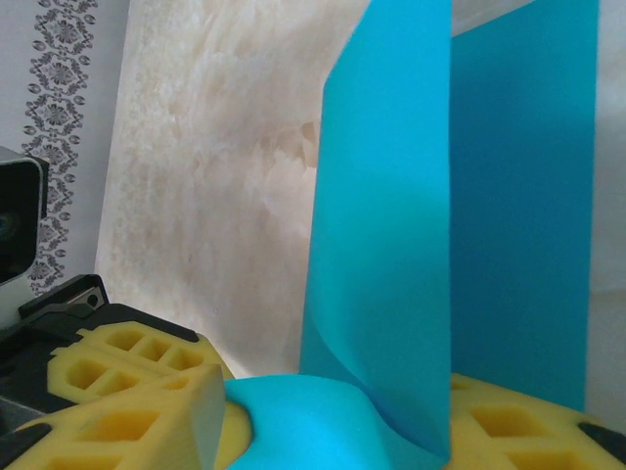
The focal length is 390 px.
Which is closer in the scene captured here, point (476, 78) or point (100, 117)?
point (476, 78)

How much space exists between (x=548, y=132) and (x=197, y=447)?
4.11 inches

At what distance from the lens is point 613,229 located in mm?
80

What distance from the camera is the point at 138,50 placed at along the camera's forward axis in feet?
1.536

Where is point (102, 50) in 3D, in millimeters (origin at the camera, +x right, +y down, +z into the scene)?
(-321, -287, 580)

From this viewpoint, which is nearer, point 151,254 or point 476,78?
point 476,78

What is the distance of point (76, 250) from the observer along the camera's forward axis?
1.975ft

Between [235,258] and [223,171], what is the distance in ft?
0.190

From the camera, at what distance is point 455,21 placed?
4.50 inches

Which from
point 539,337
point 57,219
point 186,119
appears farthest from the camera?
point 57,219

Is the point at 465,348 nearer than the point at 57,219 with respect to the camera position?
Yes

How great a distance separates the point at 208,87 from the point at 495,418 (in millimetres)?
265

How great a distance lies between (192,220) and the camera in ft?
0.894

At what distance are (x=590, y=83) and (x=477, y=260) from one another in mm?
48

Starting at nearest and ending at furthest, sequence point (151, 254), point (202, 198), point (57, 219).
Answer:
point (202, 198), point (151, 254), point (57, 219)

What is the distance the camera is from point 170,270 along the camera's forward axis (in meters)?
0.299

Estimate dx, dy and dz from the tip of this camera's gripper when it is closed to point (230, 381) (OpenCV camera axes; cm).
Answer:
(-2.7, 1.0, 3.0)

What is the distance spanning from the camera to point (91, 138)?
1.936 ft

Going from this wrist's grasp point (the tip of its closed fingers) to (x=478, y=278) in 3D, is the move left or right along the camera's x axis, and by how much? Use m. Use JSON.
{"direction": "right", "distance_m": 0.043}

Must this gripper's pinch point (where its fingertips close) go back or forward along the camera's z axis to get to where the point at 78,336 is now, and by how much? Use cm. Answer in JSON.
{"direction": "forward", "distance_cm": 3.8}

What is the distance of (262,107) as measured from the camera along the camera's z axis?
20.4cm

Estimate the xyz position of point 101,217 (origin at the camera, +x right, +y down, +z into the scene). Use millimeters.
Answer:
(-313, -32, 565)

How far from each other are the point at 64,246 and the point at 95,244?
0.043m

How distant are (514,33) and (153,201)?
0.327m

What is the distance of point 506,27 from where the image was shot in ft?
0.334

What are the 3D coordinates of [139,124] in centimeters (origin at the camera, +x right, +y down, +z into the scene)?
(-19.4, -12.7, 42.6)

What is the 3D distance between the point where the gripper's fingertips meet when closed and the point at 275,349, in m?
0.086
